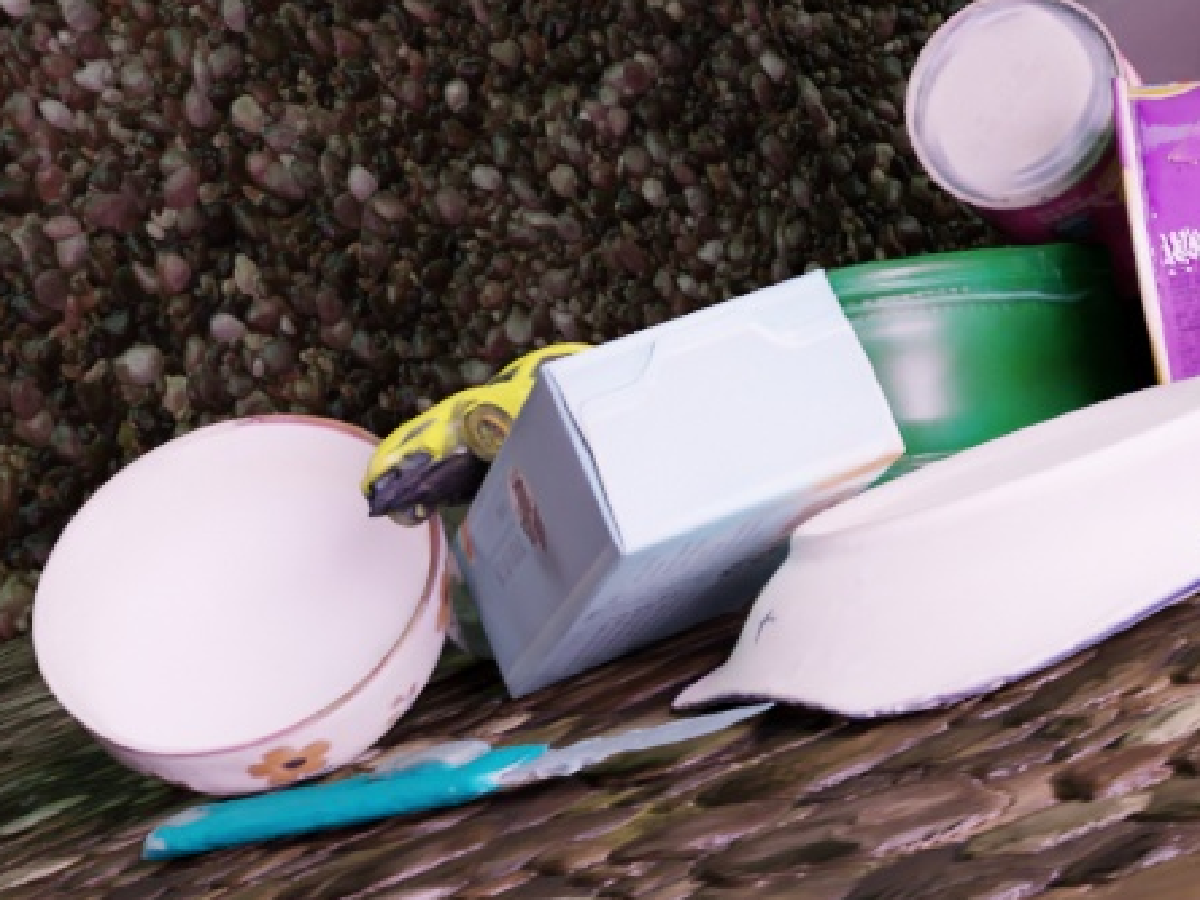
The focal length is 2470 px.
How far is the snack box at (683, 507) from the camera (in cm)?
64.1
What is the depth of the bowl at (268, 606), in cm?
70.0
